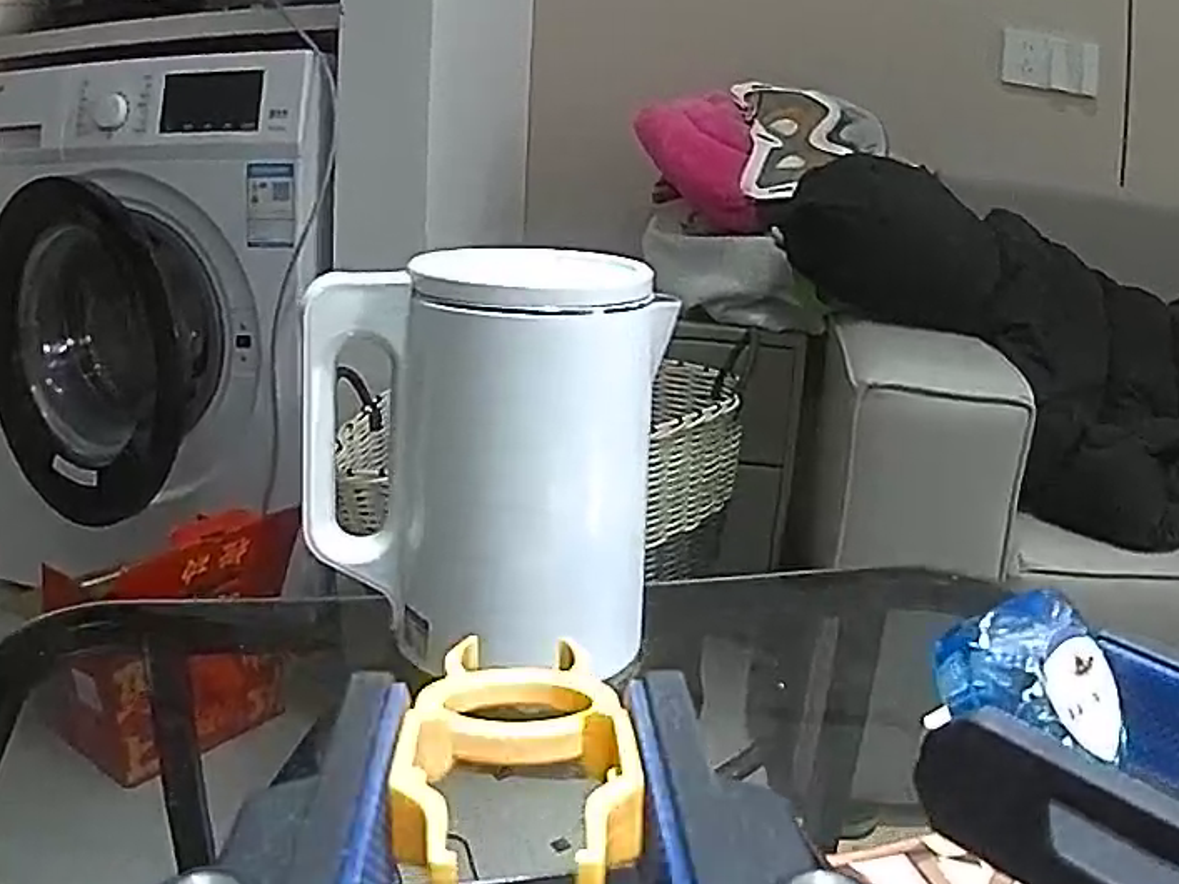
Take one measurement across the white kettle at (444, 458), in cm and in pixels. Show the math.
Real size ≈ 18.4 cm
Edge pixels: (306, 454), (648, 464)
Apparent size = √((648 − 306)² + (464 − 454)²) = 342 px
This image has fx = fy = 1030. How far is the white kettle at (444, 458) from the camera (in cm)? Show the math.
Distance = focal length × real size ÷ apparent size = 1030 × 18.4 ÷ 342 = 55.4 cm
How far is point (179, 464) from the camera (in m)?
1.374
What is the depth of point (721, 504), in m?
1.193
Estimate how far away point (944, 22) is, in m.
1.499
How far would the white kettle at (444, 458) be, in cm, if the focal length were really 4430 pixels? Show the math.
Distance = focal length × real size ÷ apparent size = 4430 × 18.4 ÷ 342 = 238.3 cm
